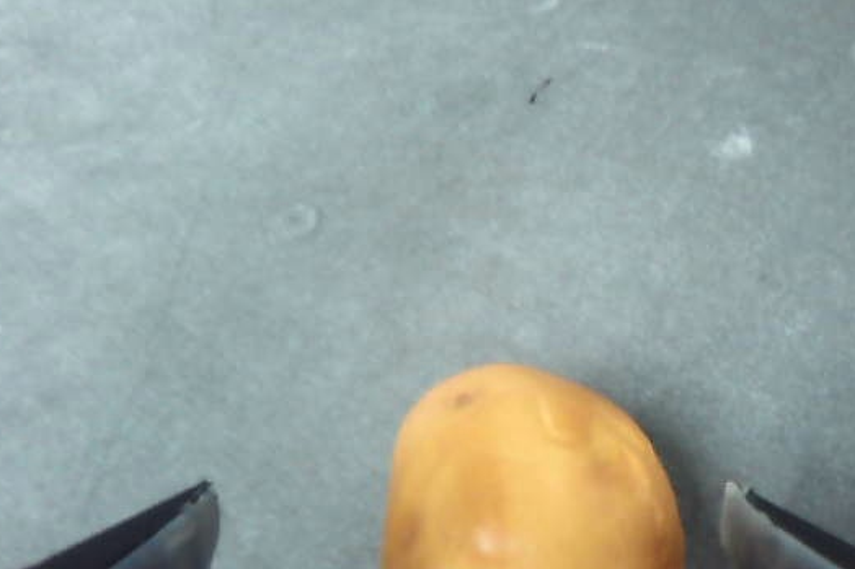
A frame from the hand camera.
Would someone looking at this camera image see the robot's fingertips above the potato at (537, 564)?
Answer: yes
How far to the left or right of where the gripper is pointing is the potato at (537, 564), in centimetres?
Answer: right: 0.9 centimetres
